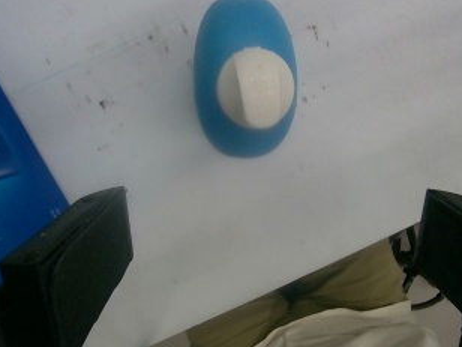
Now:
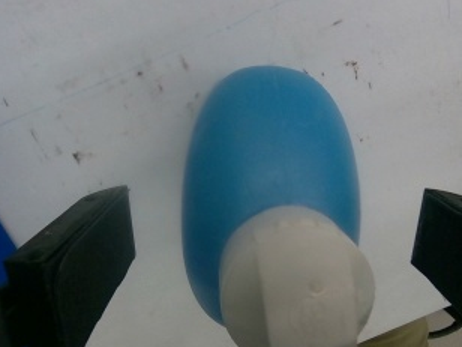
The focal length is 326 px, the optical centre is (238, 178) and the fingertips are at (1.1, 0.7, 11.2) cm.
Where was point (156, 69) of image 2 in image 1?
[163, 34]
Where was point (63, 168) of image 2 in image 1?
[92, 114]
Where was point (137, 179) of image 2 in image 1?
[149, 122]
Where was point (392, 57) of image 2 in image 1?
[343, 22]
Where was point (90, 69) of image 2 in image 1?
[113, 34]
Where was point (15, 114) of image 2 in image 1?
[55, 71]
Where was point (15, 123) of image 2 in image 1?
[55, 78]
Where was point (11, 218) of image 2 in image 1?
[51, 156]
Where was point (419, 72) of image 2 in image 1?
[365, 33]
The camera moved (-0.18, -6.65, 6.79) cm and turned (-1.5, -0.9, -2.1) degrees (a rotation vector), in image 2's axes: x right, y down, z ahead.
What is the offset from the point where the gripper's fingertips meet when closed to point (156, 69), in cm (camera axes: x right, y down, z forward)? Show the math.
In image 1: (163, 34)
Lens distortion: small
Corrected for the turn = (163, 34) rotated by (1.5, 0.9, 2.1) degrees = (173, 22)
Parallax in y = 22 − 69 = -47 px
Pixels from centre = 22 − 178 = -156 px
Depth = (focal length × move down − pixels from centre × move ahead) ÷ parallax = (326 × (-6.65) − (-156) × 6.79) ÷ (-47) = (-2167.9 − (-1059.24)) ÷ (-47) = -1108.66 ÷ (-47) = 23.6 cm
Right of the camera = (x − centre x) × depth ÷ focal length = (156 − 238) × 23.6 ÷ 326 = -5.9 cm
Down from the camera = (y − centre y) × depth ÷ focal length = (69 − 178) × 23.6 ÷ 326 = -7.9 cm
Offset = (right, down, depth) − fingertips = (-5.9, -7.9, 23.6) − (1.1, 0.7, 11.2) = (-7.0, -8.6, 12.4) cm
Between the fingers? no
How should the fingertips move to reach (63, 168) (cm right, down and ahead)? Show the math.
In image 1: (92, 114)
Lens distortion: small
Corrected for the turn = (92, 114) rotated by (1.5, 0.9, 2.1) degrees = (100, 100)
Parallax in y = 100 − 168 = -68 px
Pixels from centre = 100 − 178 = -78 px
Depth = (focal length × move down − pixels from centre × move ahead) ÷ parallax = (326 × (-6.65) − (-78) × 6.79) ÷ (-68) = (-2167.9 − (-529.62)) ÷ (-68) = -1638.28 ÷ (-68) = 24.1 cm
Right of the camera = (x − centre x) × depth ÷ focal length = (63 − 238) × 24.1 ÷ 326 = -12.9 cm
Down from the camera = (y − centre y) × depth ÷ focal length = (168 − 178) × 24.1 ÷ 326 = -0.7 cm
Offset = (right, down, depth) − fingertips = (-12.9, -0.7, 24.1) − (1.1, 0.7, 11.2) = (-14.0, -1.4, 12.9) cm
Between the fingers? no
